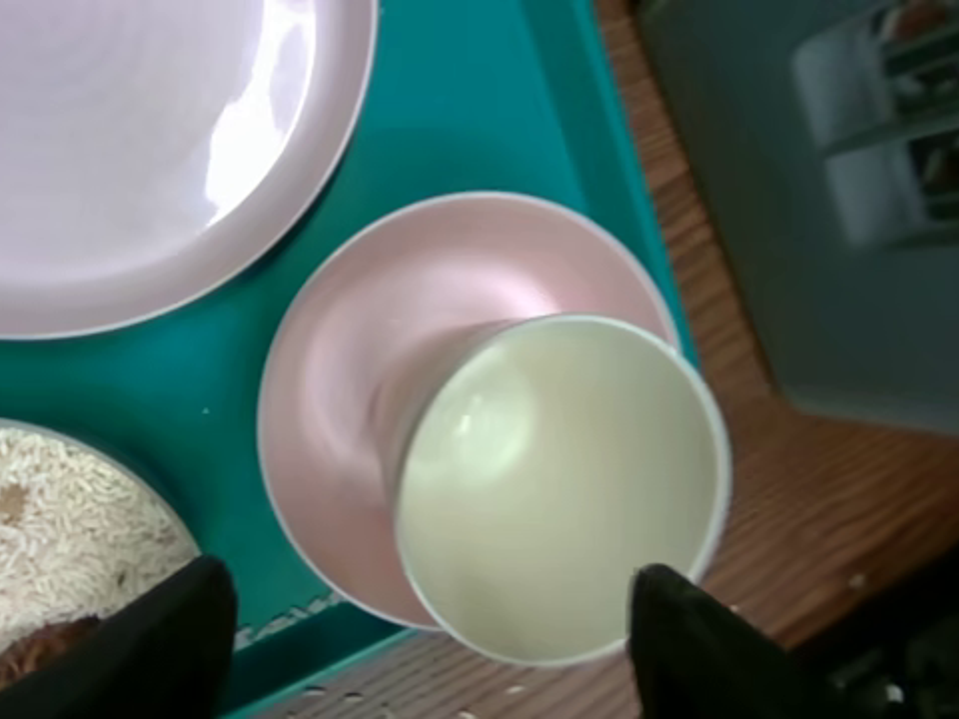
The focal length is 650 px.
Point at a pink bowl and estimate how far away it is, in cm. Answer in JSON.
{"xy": [376, 340], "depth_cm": 19.2}
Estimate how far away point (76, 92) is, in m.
0.18
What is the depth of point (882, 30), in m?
0.16
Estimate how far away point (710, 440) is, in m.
0.14
